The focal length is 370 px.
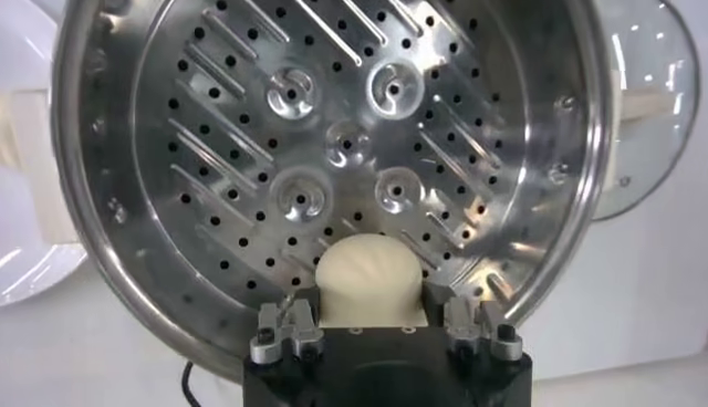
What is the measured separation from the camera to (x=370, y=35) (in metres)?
0.247

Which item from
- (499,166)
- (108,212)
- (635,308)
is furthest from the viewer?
(635,308)

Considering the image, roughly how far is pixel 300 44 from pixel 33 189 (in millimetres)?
175

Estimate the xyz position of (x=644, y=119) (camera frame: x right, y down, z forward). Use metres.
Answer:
(0.365, -0.114, 0.457)

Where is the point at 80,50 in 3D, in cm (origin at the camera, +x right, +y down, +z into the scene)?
(-12.7, -7.4, 16.6)

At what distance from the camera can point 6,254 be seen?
361 millimetres

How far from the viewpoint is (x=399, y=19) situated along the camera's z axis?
0.249 metres

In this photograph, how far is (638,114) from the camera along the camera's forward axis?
0.375m

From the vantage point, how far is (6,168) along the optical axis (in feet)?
1.151

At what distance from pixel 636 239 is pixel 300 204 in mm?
495

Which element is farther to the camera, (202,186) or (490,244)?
(490,244)

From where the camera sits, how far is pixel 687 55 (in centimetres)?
45.8

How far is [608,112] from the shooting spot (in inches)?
8.37

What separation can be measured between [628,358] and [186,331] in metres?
0.640

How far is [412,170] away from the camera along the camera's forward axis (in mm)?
274

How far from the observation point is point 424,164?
27.4cm

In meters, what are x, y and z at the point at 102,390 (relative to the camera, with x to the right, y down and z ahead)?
(-0.296, 0.210, 0.419)

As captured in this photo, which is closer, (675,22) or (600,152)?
(600,152)

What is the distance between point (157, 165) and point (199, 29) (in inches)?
3.64

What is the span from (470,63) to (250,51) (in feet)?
0.507

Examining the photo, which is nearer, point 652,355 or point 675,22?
point 675,22

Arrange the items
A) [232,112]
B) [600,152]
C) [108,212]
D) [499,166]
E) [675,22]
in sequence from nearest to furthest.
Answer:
[108,212], [600,152], [232,112], [499,166], [675,22]

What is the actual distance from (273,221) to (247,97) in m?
0.087
